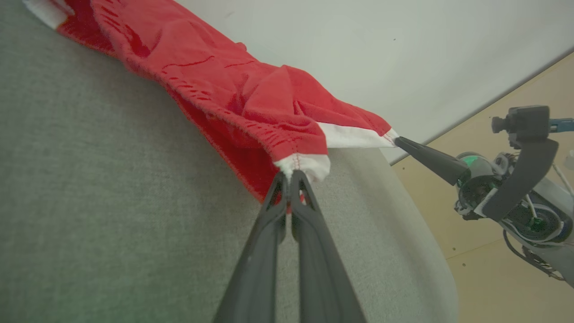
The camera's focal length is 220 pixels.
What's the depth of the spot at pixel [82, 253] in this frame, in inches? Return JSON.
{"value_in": 3.1}
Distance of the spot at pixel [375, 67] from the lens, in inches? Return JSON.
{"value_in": 23.3}
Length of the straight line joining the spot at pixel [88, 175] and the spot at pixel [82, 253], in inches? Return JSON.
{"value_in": 1.4}
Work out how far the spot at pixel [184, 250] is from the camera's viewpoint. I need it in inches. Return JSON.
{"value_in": 4.2}
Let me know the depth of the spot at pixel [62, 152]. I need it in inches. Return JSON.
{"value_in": 3.6}
